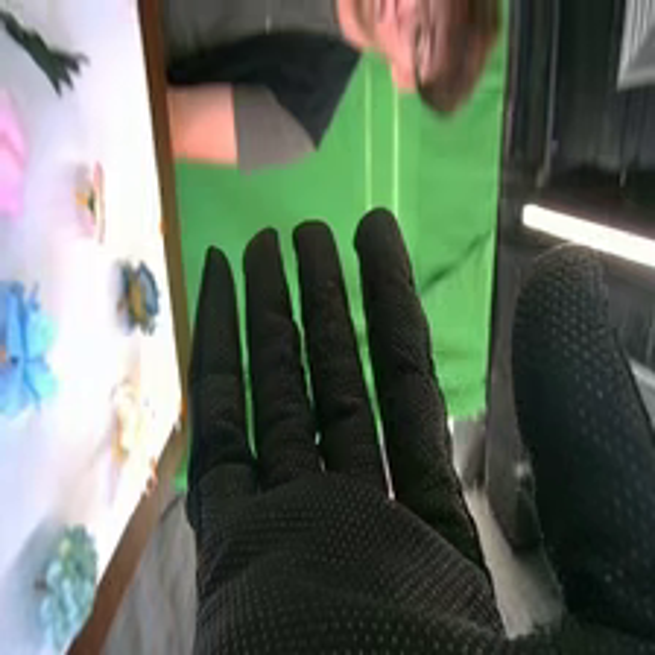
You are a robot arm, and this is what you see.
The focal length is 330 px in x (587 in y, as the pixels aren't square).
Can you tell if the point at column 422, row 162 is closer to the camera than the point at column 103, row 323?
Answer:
No
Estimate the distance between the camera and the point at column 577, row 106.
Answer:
Close to 6.9 feet.
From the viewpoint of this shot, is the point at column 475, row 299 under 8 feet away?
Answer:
Yes
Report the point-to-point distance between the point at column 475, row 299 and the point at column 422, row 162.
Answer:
Somewhere around 1.4 feet.
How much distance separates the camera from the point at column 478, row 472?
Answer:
Estimated at 10.7 feet.
